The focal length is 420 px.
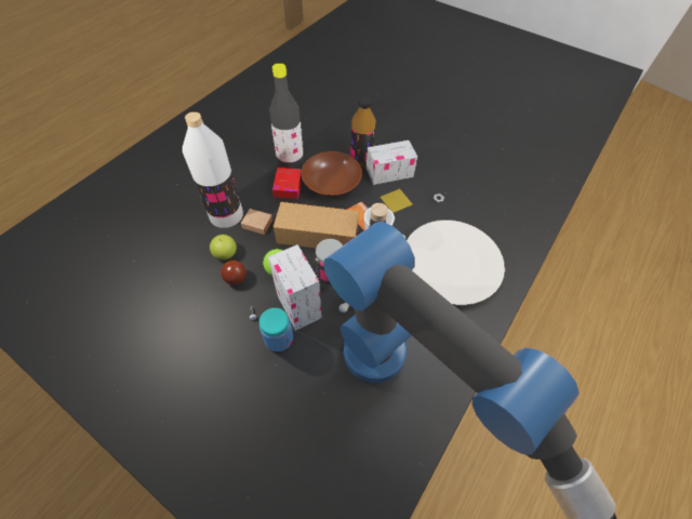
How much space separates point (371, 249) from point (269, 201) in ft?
1.912

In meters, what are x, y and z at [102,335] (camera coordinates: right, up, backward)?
(-0.536, -0.167, -0.915)

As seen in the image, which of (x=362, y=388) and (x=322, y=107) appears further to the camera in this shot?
(x=322, y=107)

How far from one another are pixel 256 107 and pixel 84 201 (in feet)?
1.925

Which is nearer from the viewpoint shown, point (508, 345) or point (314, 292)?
point (314, 292)

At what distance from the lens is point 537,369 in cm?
58.4

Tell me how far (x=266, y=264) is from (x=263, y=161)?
1.304ft

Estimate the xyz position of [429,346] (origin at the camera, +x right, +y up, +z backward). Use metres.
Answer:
(0.125, -0.130, -0.621)

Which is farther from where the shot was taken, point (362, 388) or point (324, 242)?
point (324, 242)

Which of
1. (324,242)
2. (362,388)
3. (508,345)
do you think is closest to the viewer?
(362,388)

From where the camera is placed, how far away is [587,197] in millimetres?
2087

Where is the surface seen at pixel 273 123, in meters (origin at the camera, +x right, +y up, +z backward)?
(-0.189, 0.351, -1.079)

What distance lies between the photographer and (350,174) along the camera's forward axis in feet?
3.898

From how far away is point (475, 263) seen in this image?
40.77 inches

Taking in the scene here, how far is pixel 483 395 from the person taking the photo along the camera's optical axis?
0.584 metres

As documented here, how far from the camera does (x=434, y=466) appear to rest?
78.3 cm

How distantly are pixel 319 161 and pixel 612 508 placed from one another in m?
0.990

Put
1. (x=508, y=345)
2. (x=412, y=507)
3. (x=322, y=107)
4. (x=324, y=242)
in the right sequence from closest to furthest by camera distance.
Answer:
1. (x=412, y=507)
2. (x=324, y=242)
3. (x=322, y=107)
4. (x=508, y=345)

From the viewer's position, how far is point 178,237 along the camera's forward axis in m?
1.067

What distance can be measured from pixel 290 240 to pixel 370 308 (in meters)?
0.413

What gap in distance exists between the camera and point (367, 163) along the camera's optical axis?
1.198 metres

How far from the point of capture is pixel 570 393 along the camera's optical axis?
1.894ft

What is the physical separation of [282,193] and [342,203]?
6.47 inches
